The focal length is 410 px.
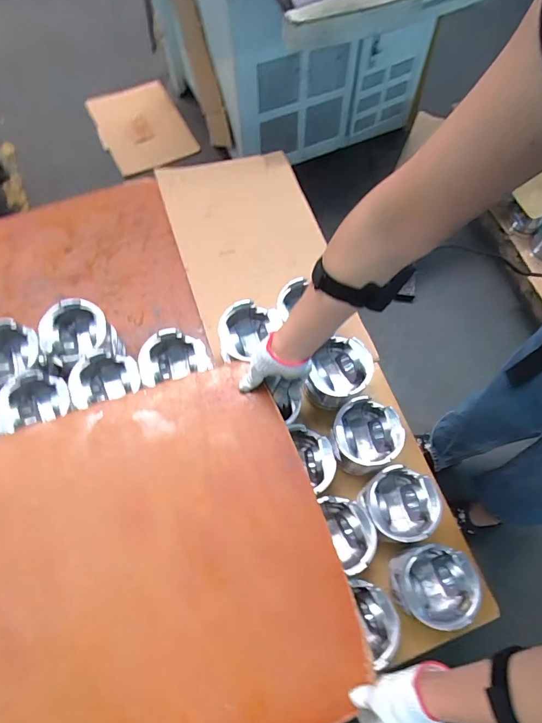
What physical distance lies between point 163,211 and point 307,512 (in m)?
0.704

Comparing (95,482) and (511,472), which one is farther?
(511,472)

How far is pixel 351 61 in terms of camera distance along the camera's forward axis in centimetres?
136.2

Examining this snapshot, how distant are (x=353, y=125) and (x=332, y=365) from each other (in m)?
1.243

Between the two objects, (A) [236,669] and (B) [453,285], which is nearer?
(A) [236,669]

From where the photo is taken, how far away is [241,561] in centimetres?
54.9

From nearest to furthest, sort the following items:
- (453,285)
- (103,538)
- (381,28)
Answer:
(103,538), (381,28), (453,285)

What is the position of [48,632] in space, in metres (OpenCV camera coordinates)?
(-0.288, 0.357, 0.506)

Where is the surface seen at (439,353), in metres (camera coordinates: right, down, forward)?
(0.587, -0.014, 1.391)

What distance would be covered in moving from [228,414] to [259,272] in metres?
0.377

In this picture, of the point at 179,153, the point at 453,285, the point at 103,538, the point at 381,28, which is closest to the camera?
the point at 103,538

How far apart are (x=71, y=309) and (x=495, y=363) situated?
1316mm

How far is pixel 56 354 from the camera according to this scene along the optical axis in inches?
28.00

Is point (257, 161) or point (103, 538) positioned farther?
point (257, 161)

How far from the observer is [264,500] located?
0.584 metres

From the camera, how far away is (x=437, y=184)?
33.6cm

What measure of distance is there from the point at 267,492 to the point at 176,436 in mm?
159

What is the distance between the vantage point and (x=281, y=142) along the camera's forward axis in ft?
5.158

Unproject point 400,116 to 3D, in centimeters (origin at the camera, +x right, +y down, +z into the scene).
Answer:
(50.6, -91.2, 167.6)

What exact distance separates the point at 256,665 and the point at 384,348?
105.2cm

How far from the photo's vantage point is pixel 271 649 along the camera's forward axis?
50.1 cm

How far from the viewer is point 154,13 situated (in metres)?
1.714

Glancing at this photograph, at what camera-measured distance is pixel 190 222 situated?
93.6 cm
